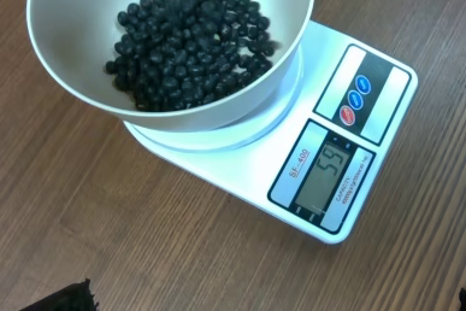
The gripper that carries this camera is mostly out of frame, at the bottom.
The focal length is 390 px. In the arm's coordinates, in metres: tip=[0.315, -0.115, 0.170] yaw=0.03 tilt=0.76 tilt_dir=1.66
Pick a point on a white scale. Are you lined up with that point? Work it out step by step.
White scale: at (294, 158)
Where the gripper would land if lowered straight down: (298, 298)
Offset right in the picture ≈ -0.002 m
Offset up in the picture ≈ 0.095 m
Picture right, in the arm's axes = (cos(yaw), sin(yaw)) = (cos(0.03), sin(0.03)) = (1.000, 0.030)
Picture up, in the arm's axes = (-sin(yaw), cos(yaw)) = (-0.030, 1.000)
Move = offset right × picture right + offset up × picture up = -0.002 × (1.000, 0.030) + 0.095 × (-0.030, 1.000) = (-0.005, 0.095) m
Goal = tip + move = (0.315, -0.115) + (-0.005, 0.095) = (0.310, -0.020) m
Distance to move = √((-0.005)² + 0.095²) = 0.095 m
Lined up (within 0.02 m)? 0.095 ≥ 0.02, so no
